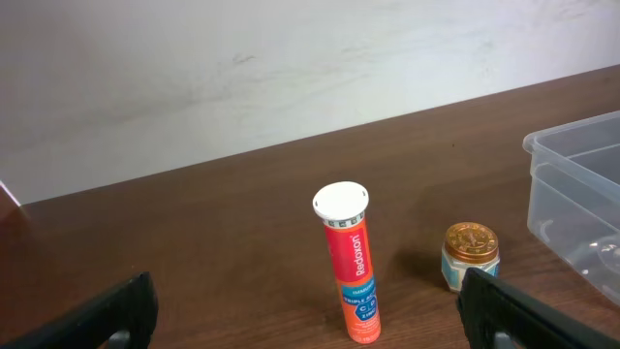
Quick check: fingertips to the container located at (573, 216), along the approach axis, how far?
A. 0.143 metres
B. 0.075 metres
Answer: A
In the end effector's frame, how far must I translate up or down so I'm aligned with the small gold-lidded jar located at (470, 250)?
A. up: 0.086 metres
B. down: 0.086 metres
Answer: B
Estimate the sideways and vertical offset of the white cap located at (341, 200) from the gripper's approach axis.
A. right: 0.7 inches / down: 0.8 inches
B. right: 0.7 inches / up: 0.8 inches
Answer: A
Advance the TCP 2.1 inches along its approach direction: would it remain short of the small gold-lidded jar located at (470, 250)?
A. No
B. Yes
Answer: B
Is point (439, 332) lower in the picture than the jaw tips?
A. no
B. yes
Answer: B
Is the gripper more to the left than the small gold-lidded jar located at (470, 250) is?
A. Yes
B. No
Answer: A
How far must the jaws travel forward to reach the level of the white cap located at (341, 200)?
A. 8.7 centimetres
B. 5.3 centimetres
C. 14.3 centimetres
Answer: A
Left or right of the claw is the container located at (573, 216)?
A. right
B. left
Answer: A
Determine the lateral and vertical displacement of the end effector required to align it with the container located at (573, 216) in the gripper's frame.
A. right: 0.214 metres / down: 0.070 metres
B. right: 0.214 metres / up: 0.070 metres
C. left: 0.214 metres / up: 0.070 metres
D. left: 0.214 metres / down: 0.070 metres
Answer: A
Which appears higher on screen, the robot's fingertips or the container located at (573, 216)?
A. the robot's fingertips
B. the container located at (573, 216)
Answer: B
